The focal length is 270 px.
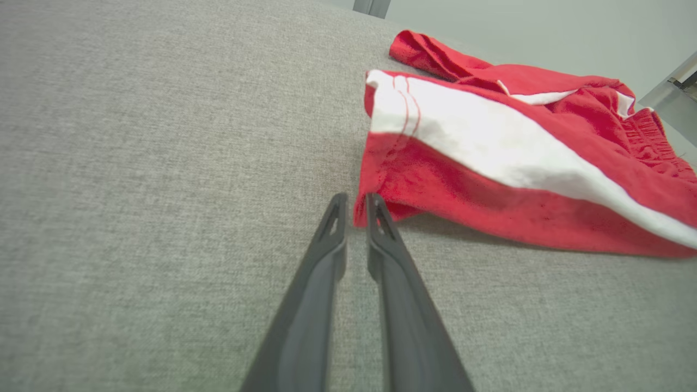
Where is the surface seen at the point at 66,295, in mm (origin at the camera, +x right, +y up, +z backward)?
(-97, -37, -86)

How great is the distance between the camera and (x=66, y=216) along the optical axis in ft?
0.320

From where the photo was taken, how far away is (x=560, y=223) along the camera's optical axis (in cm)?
13.7

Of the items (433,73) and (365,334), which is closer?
(365,334)

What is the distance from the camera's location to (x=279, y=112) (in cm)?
15.6

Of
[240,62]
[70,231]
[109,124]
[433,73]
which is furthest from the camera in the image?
[433,73]

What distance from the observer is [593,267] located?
0.152 meters

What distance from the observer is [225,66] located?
0.168 m

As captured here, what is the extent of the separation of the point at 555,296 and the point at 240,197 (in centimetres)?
16.6

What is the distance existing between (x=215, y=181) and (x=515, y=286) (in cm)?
15.4

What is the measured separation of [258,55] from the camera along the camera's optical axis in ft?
0.606

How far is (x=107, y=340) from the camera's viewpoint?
8.3 cm

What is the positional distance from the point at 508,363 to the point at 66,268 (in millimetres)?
178

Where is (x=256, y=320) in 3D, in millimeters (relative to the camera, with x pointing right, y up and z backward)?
(-34, -49, -97)

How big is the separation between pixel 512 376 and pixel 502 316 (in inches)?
0.94

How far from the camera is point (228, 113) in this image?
0.146 meters

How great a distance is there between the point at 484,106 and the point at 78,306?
172mm

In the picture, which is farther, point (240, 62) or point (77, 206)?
point (240, 62)

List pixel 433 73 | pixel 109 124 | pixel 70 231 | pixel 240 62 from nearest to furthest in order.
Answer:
1. pixel 70 231
2. pixel 109 124
3. pixel 240 62
4. pixel 433 73

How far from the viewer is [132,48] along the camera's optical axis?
0.521 feet

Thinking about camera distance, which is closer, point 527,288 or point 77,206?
point 77,206

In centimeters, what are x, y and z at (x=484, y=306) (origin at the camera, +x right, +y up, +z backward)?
(6.3, -5.5, -12.2)

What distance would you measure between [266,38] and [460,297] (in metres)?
0.216
